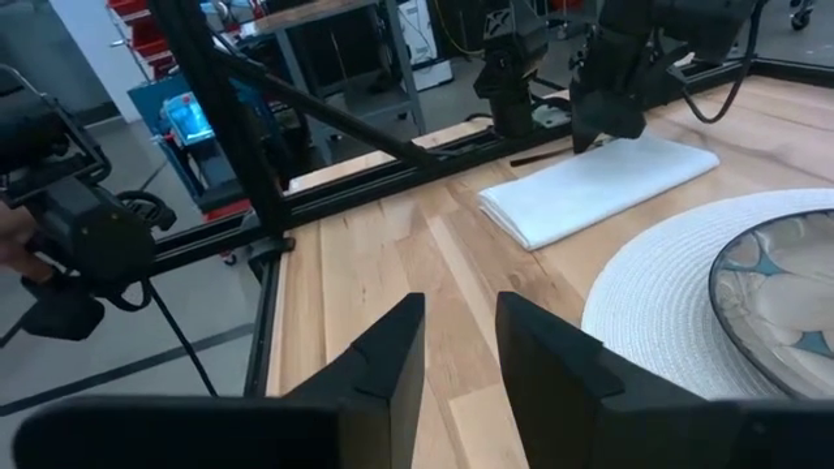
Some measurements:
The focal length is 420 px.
The distance from the fingertips to the round white placemat @ column 649, row 317 is 26.1 cm.
The distance from the fingertips to the patterned bowl @ column 772, row 274 is 30.7 cm.
